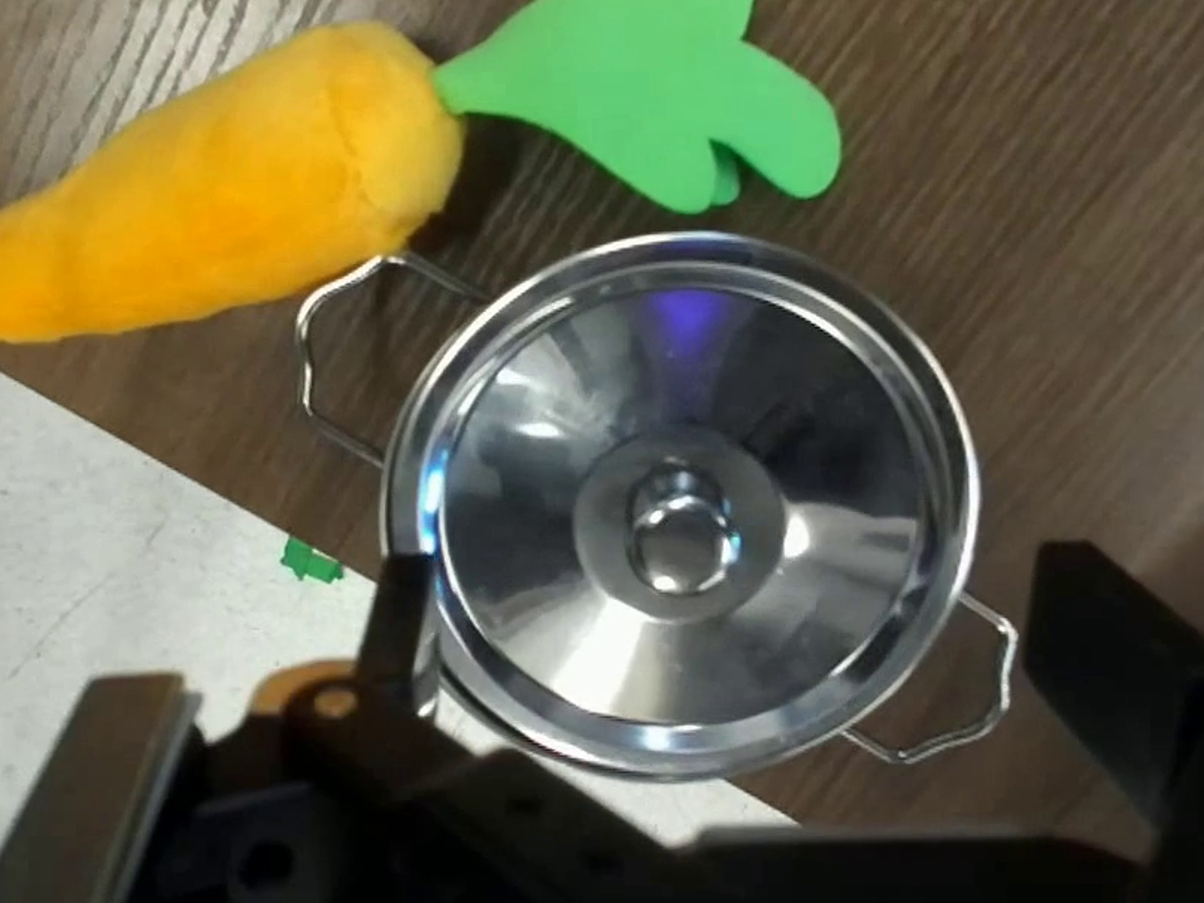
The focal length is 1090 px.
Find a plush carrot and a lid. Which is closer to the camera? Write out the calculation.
Plush carrot: pixel (194, 199), depth ≈ 17.3 cm
Lid: pixel (539, 527), depth ≈ 19.3 cm
Comparison: 17.3 < 19.3
Closer to the camera: plush carrot
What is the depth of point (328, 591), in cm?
101.0
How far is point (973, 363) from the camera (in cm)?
21.0
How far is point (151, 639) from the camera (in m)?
1.038
